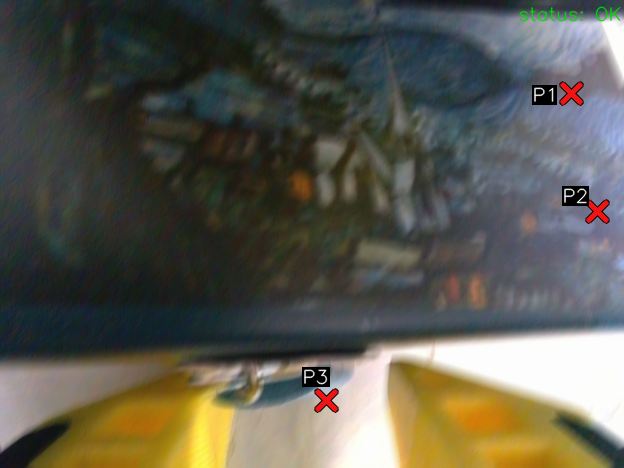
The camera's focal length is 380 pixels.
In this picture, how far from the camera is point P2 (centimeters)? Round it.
About 7cm.
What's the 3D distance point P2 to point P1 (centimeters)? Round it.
About 3cm.
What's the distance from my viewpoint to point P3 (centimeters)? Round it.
About 11cm.
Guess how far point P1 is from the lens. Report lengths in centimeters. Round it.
About 8cm.
